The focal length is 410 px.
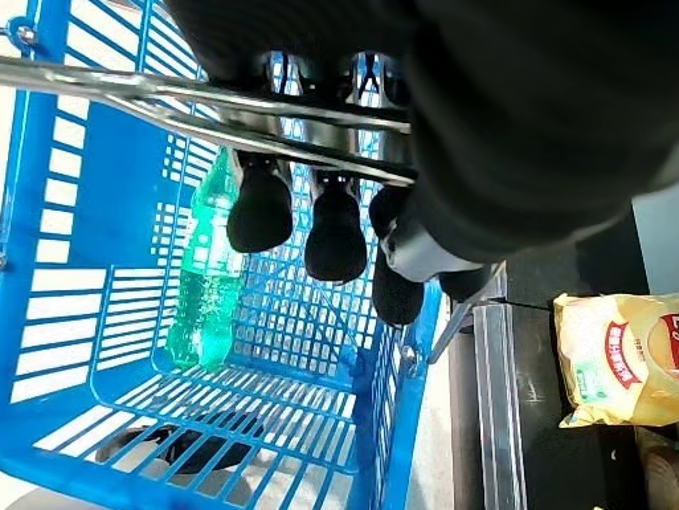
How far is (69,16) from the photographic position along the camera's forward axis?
9.28 inches

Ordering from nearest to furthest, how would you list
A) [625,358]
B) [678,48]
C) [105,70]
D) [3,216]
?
[678,48], [105,70], [3,216], [625,358]

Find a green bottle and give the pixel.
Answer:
(203,280)

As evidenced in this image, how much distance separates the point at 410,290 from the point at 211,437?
0.736 ft

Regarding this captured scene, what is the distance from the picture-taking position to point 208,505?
205mm

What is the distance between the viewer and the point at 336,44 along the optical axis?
2.98 inches

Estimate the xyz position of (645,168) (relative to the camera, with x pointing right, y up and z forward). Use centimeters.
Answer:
(4.1, 1.1, 5.7)

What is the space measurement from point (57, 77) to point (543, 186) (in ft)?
0.339

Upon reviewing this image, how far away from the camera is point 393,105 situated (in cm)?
11.2

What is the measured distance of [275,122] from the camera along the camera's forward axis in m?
0.109

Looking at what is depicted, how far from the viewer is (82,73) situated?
9.7 cm

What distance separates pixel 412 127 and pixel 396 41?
0.045ft

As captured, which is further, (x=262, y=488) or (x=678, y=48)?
(x=262, y=488)

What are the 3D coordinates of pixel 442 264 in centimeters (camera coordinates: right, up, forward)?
(2.4, -0.2, 9.7)

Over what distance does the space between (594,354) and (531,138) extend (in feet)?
1.733

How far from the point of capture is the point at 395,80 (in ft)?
0.337

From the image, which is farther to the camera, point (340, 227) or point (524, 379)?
point (524, 379)

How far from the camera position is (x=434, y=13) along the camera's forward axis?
0.182 ft
